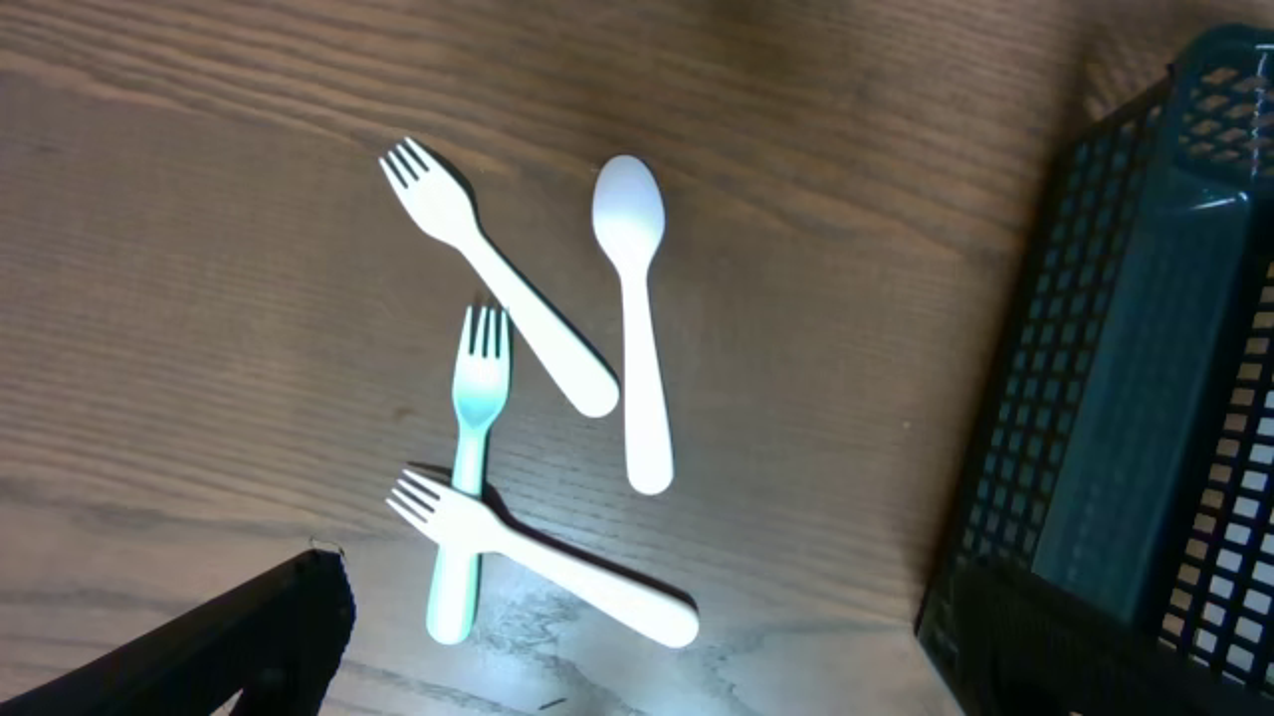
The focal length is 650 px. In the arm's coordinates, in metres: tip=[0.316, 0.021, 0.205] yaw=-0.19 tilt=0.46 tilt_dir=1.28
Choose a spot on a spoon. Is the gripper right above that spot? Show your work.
Spoon: at (626, 199)
Where the gripper would land: (618, 429)
Offset right in the picture ≈ 0.003 m
Offset up in the picture ≈ 0.108 m
Picture right, in the arm's axes = (cos(yaw), sin(yaw)) = (cos(-0.19), sin(-0.19)) = (0.982, -0.189)
Picture up, in the arm's axes = (-sin(yaw), cos(yaw)) = (0.189, 0.982)
Move = offset right × picture right + offset up × picture up = 0.003 × (0.982, -0.189) + 0.108 × (0.189, 0.982) = (0.023, 0.105) m
Target = tip + move = (0.316, 0.021) + (0.023, 0.105) = (0.339, 0.126) m
Distance to move = √(0.023² + 0.105²) = 0.107 m
Lined up (within 0.02 m)? 0.107 ≥ 0.02, so no
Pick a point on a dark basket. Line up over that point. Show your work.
Dark basket: at (1117, 496)
Where the gripper would land: (618, 429)
Offset right in the picture ≈ 0.246 m
Offset up in the picture ≈ -0.032 m
Picture right, in the arm's axes = (cos(yaw), sin(yaw)) = (cos(-0.19), sin(-0.19)) = (0.982, -0.189)
Picture up, in the arm's axes = (-sin(yaw), cos(yaw)) = (0.189, 0.982)
Move = offset right × picture right + offset up × picture up = 0.246 × (0.982, -0.189) + (-0.032) × (0.189, 0.982) = (0.236, -0.078) m
Target = tip + move = (0.316, 0.021) + (0.236, -0.078) = (0.552, -0.057) m
Distance to move = √(0.236² + (-0.078)²) = 0.249 m
Already lined up (within 0.02 m)? 0.249 ≥ 0.02, so no
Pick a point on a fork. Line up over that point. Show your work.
Fork: at (430, 191)
Where the gripper would land: (618, 429)
Offset right in the picture ≈ -0.088 m
Offset up in the picture ≈ 0.111 m
Picture right, in the arm's axes = (cos(yaw), sin(yaw)) = (cos(-0.19), sin(-0.19)) = (0.982, -0.189)
Picture up, in the arm's axes = (-sin(yaw), cos(yaw)) = (0.189, 0.982)
Move = offset right × picture right + offset up × picture up = -0.088 × (0.982, -0.189) + 0.111 × (0.189, 0.982) = (-0.065, 0.126) m
Target = tip + move = (0.316, 0.021) + (-0.065, 0.126) = (0.251, 0.147) m
Distance to move = √((-0.065)² + 0.126²) = 0.142 m
Already lined up (within 0.02 m)? 0.142 ≥ 0.02, so no
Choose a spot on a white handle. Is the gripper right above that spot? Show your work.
White handle: at (572, 364)
Where the gripper would land: (618, 429)
Offset right in the picture ≈ -0.022 m
Offset up in the picture ≈ 0.031 m
Picture right, in the arm's axes = (cos(yaw), sin(yaw)) = (cos(-0.19), sin(-0.19)) = (0.982, -0.189)
Picture up, in the arm's axes = (-sin(yaw), cos(yaw)) = (0.189, 0.982)
Move = offset right × picture right + offset up × picture up = -0.022 × (0.982, -0.189) + 0.031 × (0.189, 0.982) = (-0.016, 0.035) m
Target = tip + move = (0.316, 0.021) + (-0.016, 0.035) = (0.300, 0.056) m
Distance to move = √((-0.016)² + 0.035²) = 0.038 m
Lined up (within 0.02 m)? 0.038 ≥ 0.02, so no
